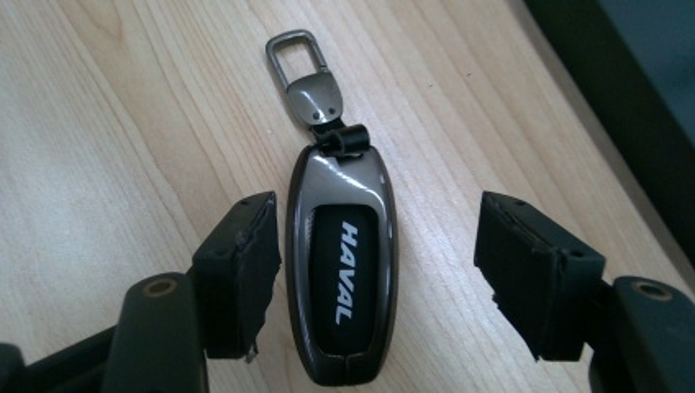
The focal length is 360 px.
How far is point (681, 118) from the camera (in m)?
0.131
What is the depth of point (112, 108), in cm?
14.3
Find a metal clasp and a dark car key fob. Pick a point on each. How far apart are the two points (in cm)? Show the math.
Metal clasp: pixel (315, 97), depth ~ 14.2 cm
Dark car key fob: pixel (341, 267), depth ~ 12.8 cm
Offset across the image ~ 6.6 cm
Depth offset = 14.2 - 12.8 = 1.4 cm
Distance = sqrt(offset across the image**2 + depth offset**2) = sqrt(6.6**2 + 1.4**2) = 6.7 cm
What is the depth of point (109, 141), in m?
0.141
